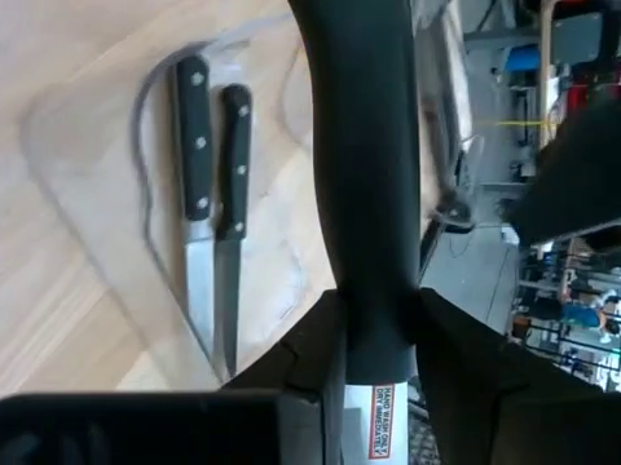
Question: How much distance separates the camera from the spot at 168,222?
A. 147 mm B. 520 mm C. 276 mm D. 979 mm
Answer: C.

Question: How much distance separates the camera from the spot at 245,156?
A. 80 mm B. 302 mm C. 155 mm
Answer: B.

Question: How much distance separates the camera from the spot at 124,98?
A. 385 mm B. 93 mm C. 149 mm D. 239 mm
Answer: D.

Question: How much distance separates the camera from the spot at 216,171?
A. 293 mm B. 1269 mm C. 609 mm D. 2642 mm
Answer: A.

